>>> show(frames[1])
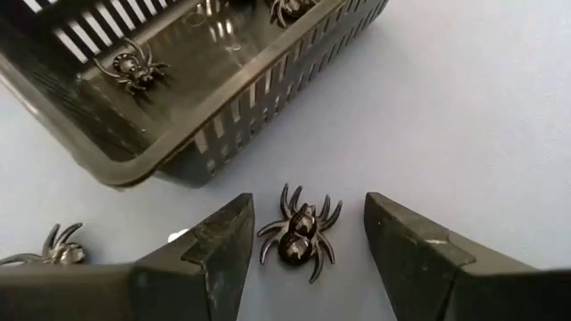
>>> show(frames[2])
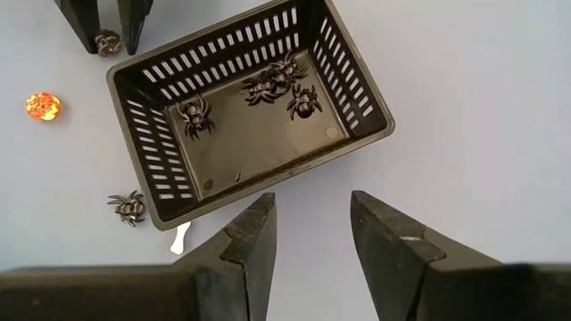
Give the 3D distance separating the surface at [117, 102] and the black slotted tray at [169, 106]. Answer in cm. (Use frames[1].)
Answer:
Best guess: 2.4 centimetres.
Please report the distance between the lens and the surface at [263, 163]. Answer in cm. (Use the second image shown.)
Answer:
It's about 22.6 centimetres away.
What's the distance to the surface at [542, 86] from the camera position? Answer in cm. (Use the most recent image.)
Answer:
The depth is 22.8 centimetres.
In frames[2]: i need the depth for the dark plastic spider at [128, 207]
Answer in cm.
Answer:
It's roughly 22.5 centimetres from the lens.
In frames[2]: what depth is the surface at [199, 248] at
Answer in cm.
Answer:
Depth: 6.6 centimetres.
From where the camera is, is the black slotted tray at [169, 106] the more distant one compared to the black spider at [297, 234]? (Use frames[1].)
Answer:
Yes
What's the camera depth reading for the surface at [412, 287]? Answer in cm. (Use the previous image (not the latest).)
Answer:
Close to 7.7 centimetres.
